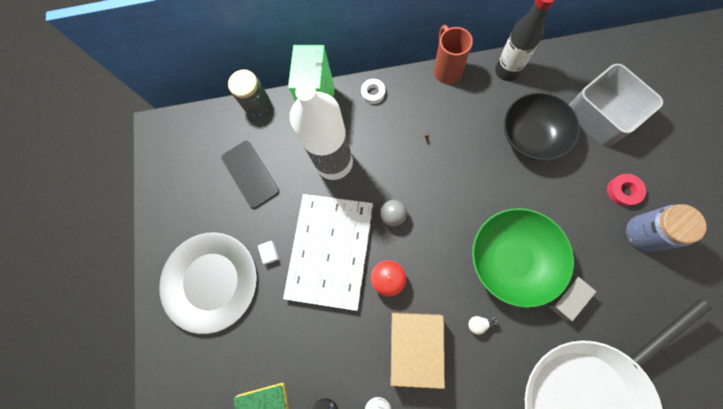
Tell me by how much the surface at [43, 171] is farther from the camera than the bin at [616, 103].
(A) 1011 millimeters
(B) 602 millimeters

(A) 1011 millimeters

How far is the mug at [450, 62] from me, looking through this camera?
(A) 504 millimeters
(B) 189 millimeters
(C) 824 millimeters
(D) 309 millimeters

(C) 824 millimeters

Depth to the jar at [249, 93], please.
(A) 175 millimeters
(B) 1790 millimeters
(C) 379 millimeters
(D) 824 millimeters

(D) 824 millimeters

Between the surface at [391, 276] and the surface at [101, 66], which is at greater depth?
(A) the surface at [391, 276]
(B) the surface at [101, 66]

(B) the surface at [101, 66]

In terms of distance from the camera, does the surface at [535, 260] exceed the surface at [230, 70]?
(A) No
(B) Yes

(A) No

